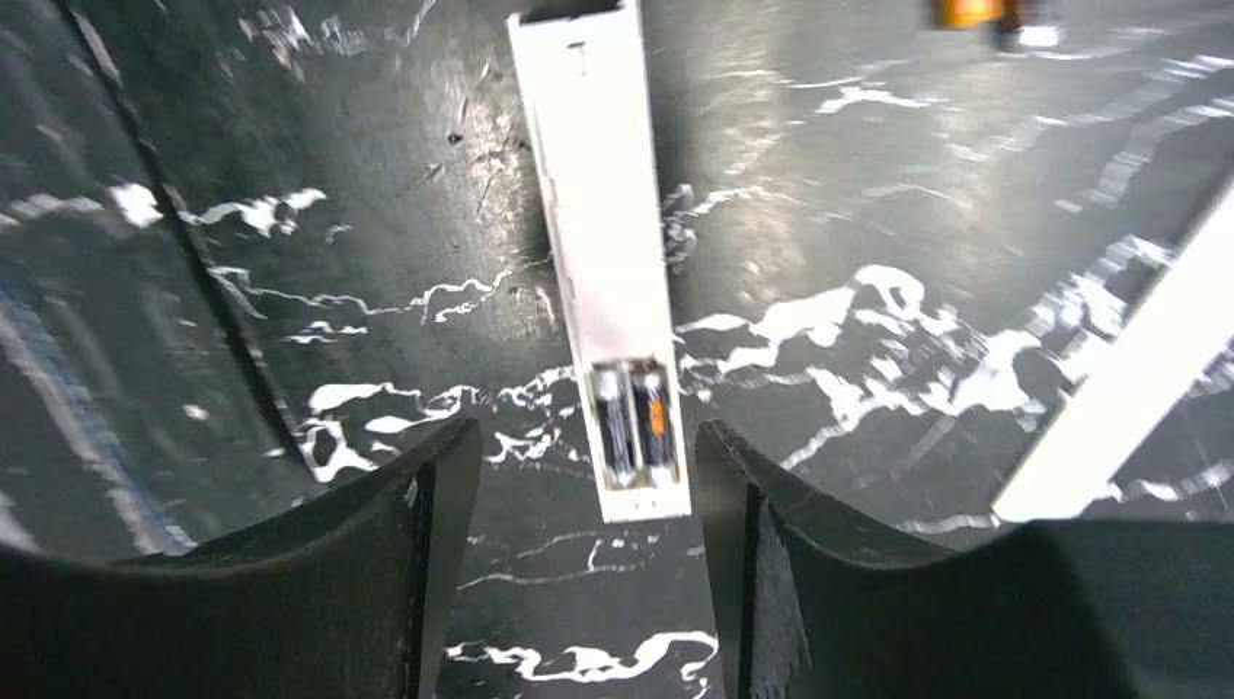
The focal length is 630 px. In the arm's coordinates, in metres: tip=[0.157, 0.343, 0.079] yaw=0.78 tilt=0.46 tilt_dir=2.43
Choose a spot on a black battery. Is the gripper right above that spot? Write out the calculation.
Black battery: at (606, 377)
Going straight down, the gripper lands at: (594, 364)
Error right in the picture ≈ 0.004 m
Error up in the picture ≈ -0.005 m
Picture right, in the arm's axes = (cos(yaw), sin(yaw)) = (cos(0.78), sin(0.78)) = (0.711, 0.703)
Picture up, in the arm's axes = (-sin(yaw), cos(yaw)) = (-0.703, 0.711)
Move = error right * picture right + error up * picture up = 0.004 * (0.711, 0.703) + (-0.005) * (-0.703, 0.711) = (0.006, -0.001) m
New position = tip + move = (0.157, 0.343) + (0.006, -0.001) = (0.163, 0.342) m
Length of the move = sqrt(0.006^2 + (-0.001)^2) = 0.006 m
Lined up (within 0.02 m)? 0.006 < 0.02, so yes
